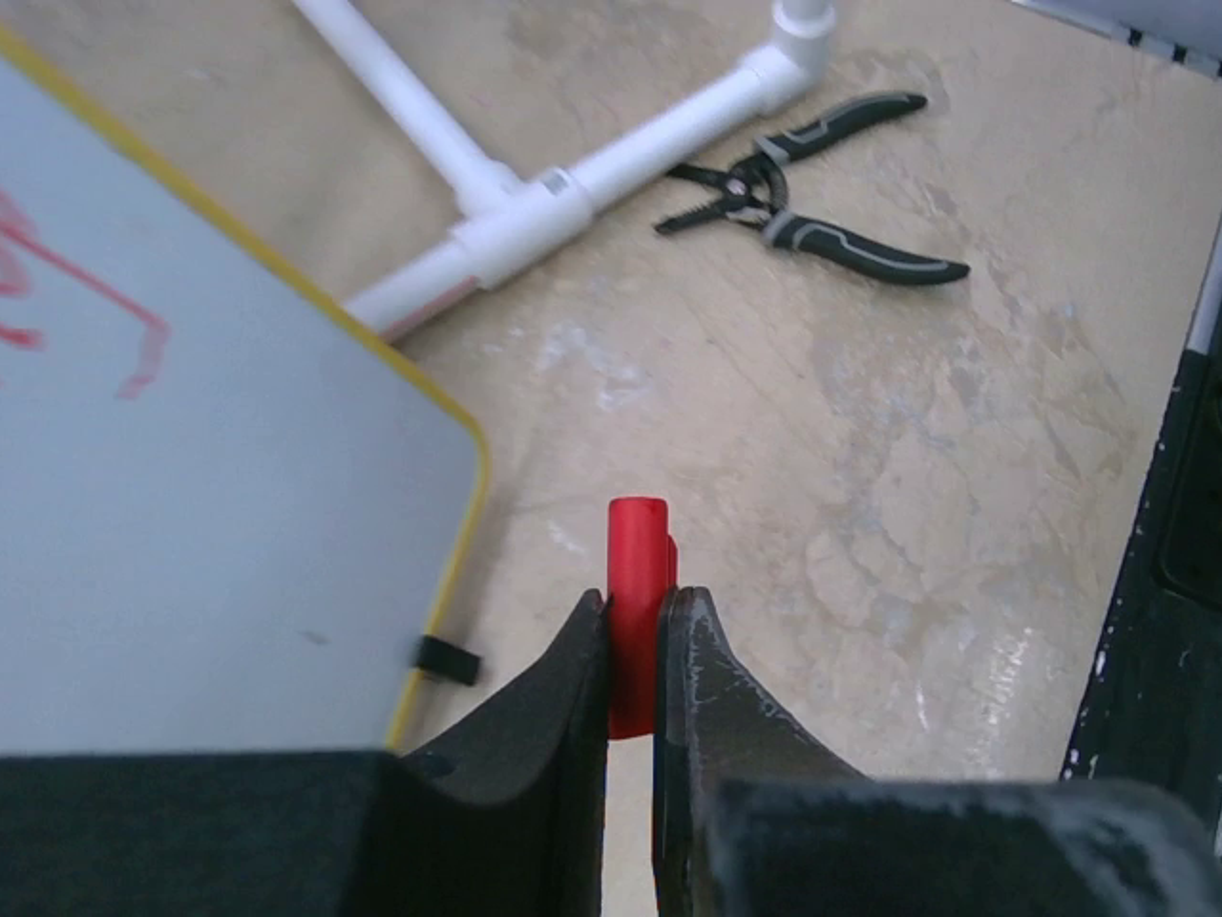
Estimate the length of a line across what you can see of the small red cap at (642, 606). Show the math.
Physical size ~ 4.1 cm
Endpoints: (642, 497), (642, 734)
Size in pixels = 734 - 497 = 237 px
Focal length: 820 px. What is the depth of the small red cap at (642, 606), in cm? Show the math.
Depth = focal length * physical size / size in pixels = 820 * 4.1 / 237 = 14.2 cm
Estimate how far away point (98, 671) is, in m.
0.214
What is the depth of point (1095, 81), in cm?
48.9
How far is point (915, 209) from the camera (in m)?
0.447
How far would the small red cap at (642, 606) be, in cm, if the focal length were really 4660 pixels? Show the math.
Depth = focal length * physical size / size in pixels = 4660 * 4.1 / 237 = 80.6 cm
